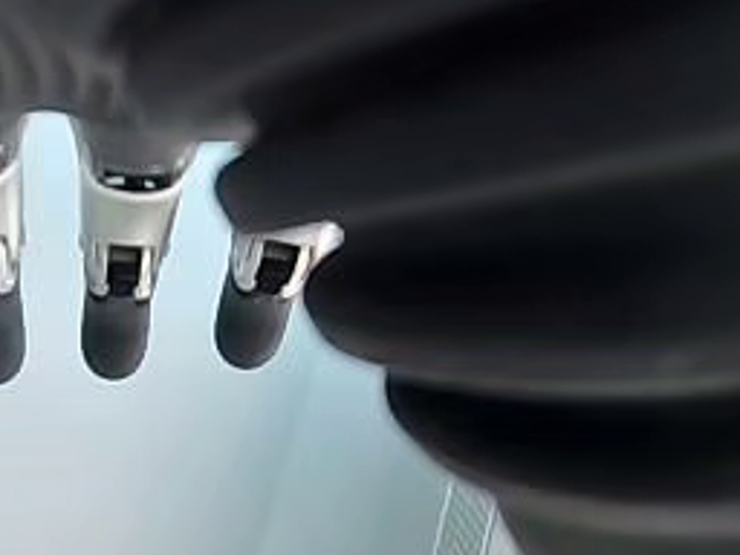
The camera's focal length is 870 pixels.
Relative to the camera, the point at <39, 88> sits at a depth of 8.0 cm.
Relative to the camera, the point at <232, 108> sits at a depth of 7.0 cm.
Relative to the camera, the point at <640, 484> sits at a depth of 7.0 cm.
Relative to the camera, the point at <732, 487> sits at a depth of 6.9 cm.
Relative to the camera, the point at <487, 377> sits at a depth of 6.9 cm.
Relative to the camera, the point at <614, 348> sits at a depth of 6.5 cm.
